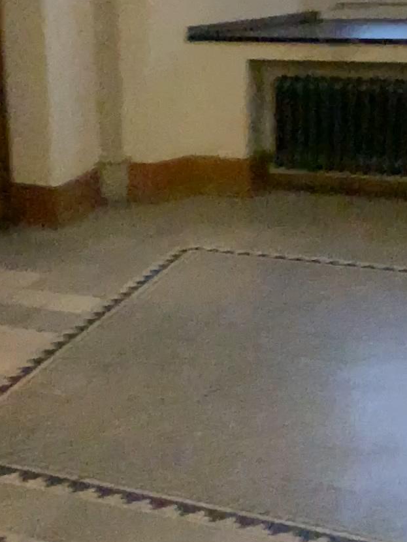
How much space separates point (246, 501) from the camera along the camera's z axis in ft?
9.08

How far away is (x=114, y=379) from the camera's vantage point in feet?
11.5

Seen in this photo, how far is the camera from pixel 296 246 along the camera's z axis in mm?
4788

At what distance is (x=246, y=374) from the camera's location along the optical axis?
3.52 meters

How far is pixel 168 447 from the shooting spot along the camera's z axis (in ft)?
10.0

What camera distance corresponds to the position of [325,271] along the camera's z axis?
4489 millimetres

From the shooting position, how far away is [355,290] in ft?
14.0
